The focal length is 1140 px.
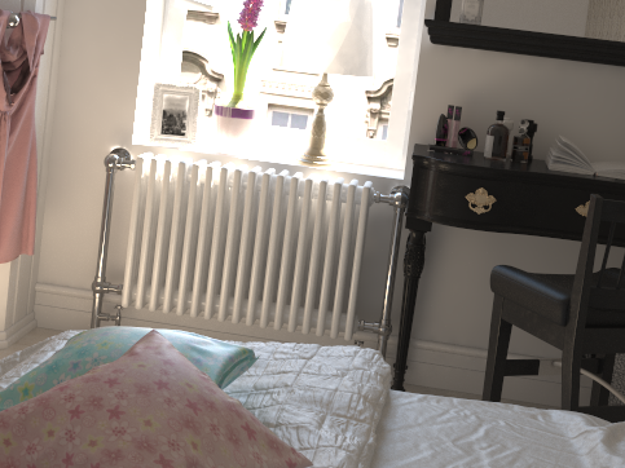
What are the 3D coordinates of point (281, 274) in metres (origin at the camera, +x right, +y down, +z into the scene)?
(-0.10, 0.13, 3.81)

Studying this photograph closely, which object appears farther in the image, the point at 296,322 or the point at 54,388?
the point at 296,322

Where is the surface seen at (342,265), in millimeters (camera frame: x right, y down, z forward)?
(98, 102, 3782)

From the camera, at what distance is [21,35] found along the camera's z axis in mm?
3582

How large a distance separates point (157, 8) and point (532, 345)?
1755mm

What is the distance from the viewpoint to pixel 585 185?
11.3 feet

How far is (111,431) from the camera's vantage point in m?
1.58

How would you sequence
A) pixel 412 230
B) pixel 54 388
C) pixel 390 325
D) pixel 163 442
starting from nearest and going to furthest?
pixel 163 442 → pixel 54 388 → pixel 412 230 → pixel 390 325

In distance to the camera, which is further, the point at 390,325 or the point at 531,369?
the point at 390,325

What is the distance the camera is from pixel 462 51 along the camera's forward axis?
3.78 m

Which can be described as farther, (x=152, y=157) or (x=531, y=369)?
(x=152, y=157)

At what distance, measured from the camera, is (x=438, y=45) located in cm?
378

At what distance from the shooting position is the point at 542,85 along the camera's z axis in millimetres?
3767

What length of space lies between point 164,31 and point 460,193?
1.36 meters

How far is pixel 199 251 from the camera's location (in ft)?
12.6

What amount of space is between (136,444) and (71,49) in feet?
8.55

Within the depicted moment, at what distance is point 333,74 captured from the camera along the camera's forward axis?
13.4ft

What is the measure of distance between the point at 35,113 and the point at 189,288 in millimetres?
789

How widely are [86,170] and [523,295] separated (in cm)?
170

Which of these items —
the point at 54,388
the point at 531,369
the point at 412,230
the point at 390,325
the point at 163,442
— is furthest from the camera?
the point at 390,325

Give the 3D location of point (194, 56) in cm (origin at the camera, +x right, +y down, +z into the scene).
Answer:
(-43, -65, 413)

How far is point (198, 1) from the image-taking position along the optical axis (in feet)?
13.3

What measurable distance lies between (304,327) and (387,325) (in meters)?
0.28
